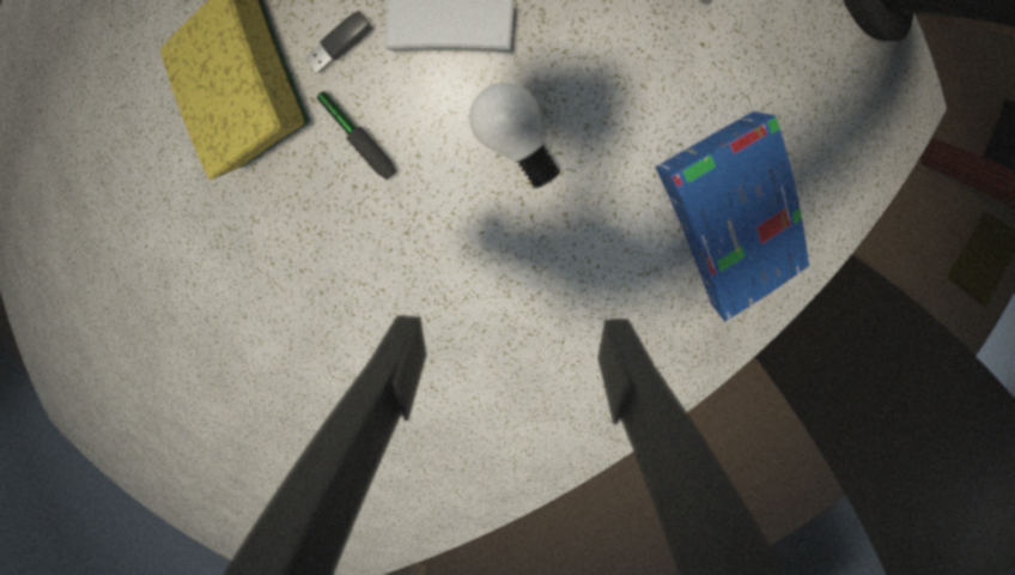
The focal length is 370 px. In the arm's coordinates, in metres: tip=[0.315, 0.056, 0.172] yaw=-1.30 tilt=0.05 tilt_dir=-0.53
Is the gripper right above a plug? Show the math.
Plug: pixel (359, 139)
Spot straight below the gripper: (506, 202)
Error right in the picture ≈ -0.076 m
Error up in the picture ≈ 0.040 m
Picture right, in the arm's axes = (cos(yaw), sin(yaw)) = (cos(-1.30), sin(-1.30)) = (0.267, -0.964)
Picture up, in the arm's axes = (-sin(yaw), cos(yaw)) = (0.964, 0.267)
Move = error right × picture right + error up × picture up = -0.076 × (0.267, -0.964) + 0.040 × (0.964, 0.267) = (0.018, 0.084) m
Target = tip + move = (0.315, 0.056) + (0.018, 0.084) = (0.333, 0.140) m
Length of the move = √(0.018² + 0.084²) = 0.086 m
Lined up (within 0.02 m)? 0.086 ≥ 0.02, so no
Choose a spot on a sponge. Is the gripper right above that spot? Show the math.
Sponge: pixel (232, 84)
Spot straight below the gripper: (506, 202)
Error right in the picture ≈ -0.136 m
Error up in the picture ≈ 0.080 m
Picture right, in the arm's axes = (cos(yaw), sin(yaw)) = (cos(-1.30), sin(-1.30)) = (0.267, -0.964)
Picture up, in the arm's axes = (-sin(yaw), cos(yaw)) = (0.964, 0.267)
Move = error right × picture right + error up × picture up = -0.136 × (0.267, -0.964) + 0.080 × (0.964, 0.267) = (0.041, 0.152) m
Target = tip + move = (0.315, 0.056) + (0.041, 0.152) = (0.356, 0.208) m
Length of the move = √(0.041² + 0.152²) = 0.157 m
Lined up (within 0.02 m)? 0.157 ≥ 0.02, so no
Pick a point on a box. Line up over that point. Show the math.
Box: pixel (739, 211)
Spot straight below the gripper: (506, 202)
Error right in the picture ≈ 0.130 m
Error up in the picture ≈ 0.009 m, after correcting for the viewing angle (in raw pixels, the point is below the landing spot)
Picture right, in the arm's axes = (cos(yaw), sin(yaw)) = (cos(-1.30), sin(-1.30)) = (0.267, -0.964)
Picture up, in the arm's axes = (-sin(yaw), cos(yaw)) = (0.964, 0.267)
Move = error right × picture right + error up × picture up = 0.130 × (0.267, -0.964) + 0.009 × (0.964, 0.267) = (0.043, -0.123) m
Target = tip + move = (0.315, 0.056) + (0.043, -0.123) = (0.358, -0.067) m
Length of the move = √(0.043² + (-0.123)²) = 0.130 m
Already lined up (within 0.02 m)? 0.130 ≥ 0.02, so no
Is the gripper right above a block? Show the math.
Block: pixel (449, 25)
Spot straight below the gripper: (506, 202)
Error right in the picture ≈ -0.027 m
Error up in the picture ≈ 0.093 m
Picture right, in the arm's axes = (cos(yaw), sin(yaw)) = (cos(-1.30), sin(-1.30)) = (0.267, -0.964)
Picture up, in the arm's axes = (-sin(yaw), cos(yaw)) = (0.964, 0.267)
Move = error right × picture right + error up × picture up = -0.027 × (0.267, -0.964) + 0.093 × (0.964, 0.267) = (0.082, 0.051) m
Target = tip + move = (0.315, 0.056) + (0.082, 0.051) = (0.397, 0.107) m
Length of the move = √(0.082² + 0.051²) = 0.097 m
Lined up (within 0.02 m)? 0.097 ≥ 0.02, so no
